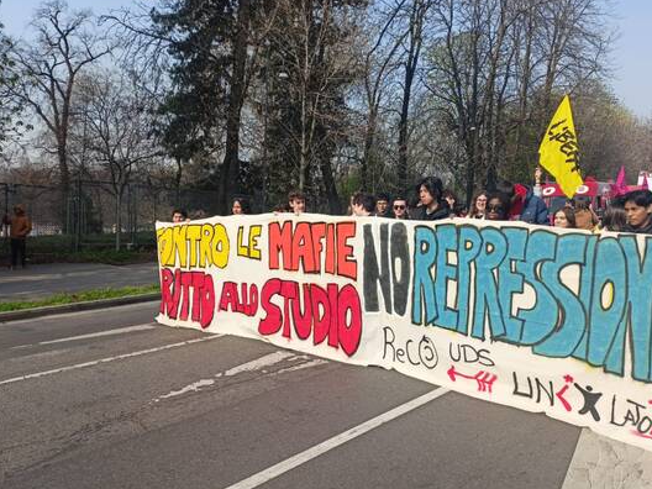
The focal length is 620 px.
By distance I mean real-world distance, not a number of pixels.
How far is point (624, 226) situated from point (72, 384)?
219 inches

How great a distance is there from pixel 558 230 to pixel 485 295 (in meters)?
0.85

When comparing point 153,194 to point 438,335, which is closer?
point 438,335

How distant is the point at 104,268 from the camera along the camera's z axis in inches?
672

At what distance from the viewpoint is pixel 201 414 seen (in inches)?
197

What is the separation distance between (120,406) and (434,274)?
3034mm

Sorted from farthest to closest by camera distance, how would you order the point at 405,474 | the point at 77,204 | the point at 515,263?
1. the point at 77,204
2. the point at 515,263
3. the point at 405,474

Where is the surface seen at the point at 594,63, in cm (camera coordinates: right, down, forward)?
(1308, -881, 3034)

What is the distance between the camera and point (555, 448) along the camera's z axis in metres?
4.31

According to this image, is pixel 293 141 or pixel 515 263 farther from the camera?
pixel 293 141

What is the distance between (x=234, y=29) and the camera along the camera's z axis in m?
24.4

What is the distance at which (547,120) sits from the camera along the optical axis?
30689 mm

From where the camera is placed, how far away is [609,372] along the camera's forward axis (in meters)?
4.65

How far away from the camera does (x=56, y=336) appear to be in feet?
27.4

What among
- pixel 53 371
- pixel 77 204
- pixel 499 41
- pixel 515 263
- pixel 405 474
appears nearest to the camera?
pixel 405 474

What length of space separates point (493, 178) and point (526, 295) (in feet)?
86.7

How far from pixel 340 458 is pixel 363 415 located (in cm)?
87

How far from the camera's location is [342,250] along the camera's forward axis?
6702 mm

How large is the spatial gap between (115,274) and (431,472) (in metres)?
13.4

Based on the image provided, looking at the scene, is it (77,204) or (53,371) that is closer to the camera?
(53,371)

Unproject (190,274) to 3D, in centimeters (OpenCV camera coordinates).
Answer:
(-187, 42, 859)

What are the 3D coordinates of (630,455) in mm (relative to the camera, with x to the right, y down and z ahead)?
(2093, 1448, 4246)

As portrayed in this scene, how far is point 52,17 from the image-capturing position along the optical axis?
32774 millimetres
